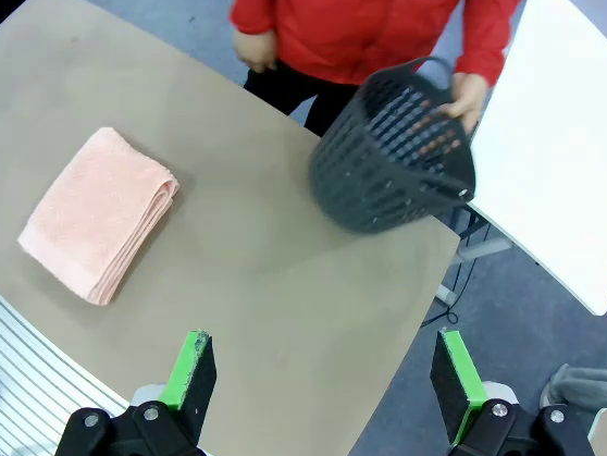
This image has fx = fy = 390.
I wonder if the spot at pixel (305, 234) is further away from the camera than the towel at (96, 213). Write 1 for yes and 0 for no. 1
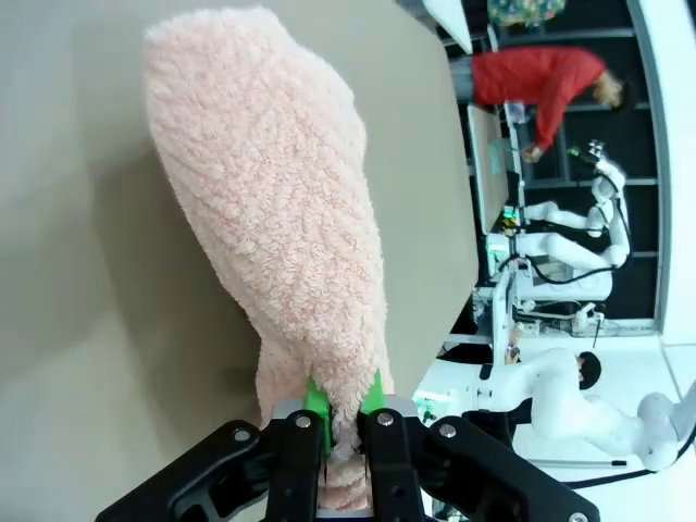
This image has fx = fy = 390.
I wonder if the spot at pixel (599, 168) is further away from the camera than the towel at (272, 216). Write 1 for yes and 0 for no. 1
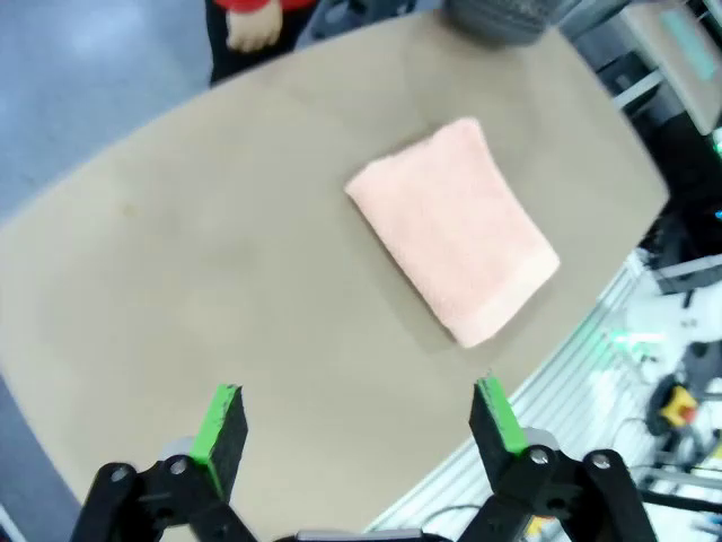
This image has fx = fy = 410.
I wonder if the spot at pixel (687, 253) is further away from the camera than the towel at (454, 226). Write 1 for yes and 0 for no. 1
